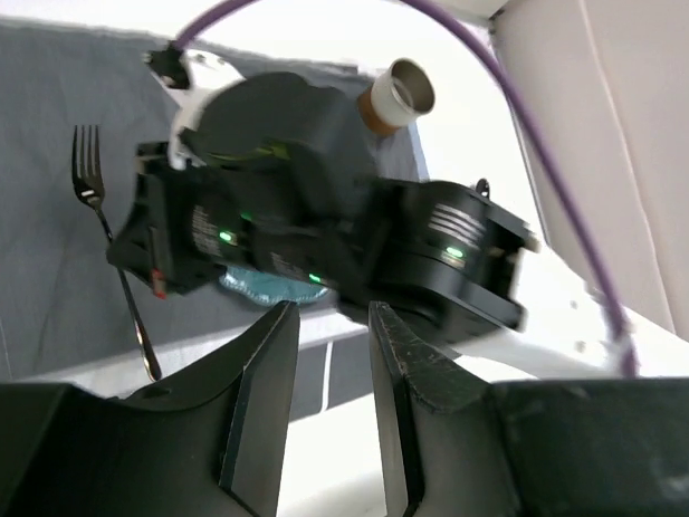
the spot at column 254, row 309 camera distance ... 46 cm
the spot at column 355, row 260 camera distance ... 22 cm
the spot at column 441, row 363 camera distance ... 9 cm
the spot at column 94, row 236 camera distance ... 39 cm
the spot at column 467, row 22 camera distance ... 81 cm
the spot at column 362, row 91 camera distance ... 60 cm
